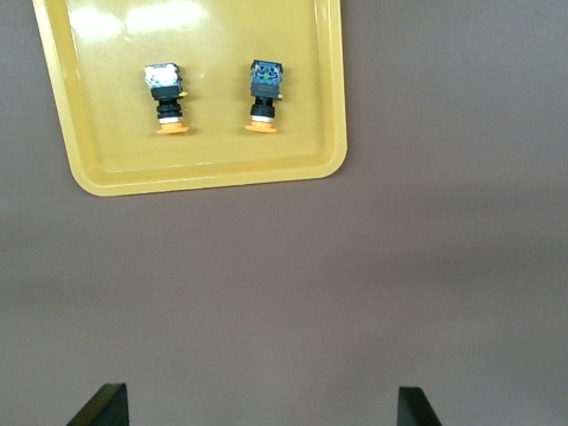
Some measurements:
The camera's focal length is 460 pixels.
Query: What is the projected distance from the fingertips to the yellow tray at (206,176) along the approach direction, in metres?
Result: Still 0.409 m.
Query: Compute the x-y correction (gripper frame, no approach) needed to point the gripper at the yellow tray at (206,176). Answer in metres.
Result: Move the gripper 0.097 m left and 0.078 m up.
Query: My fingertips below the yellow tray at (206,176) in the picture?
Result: Yes.
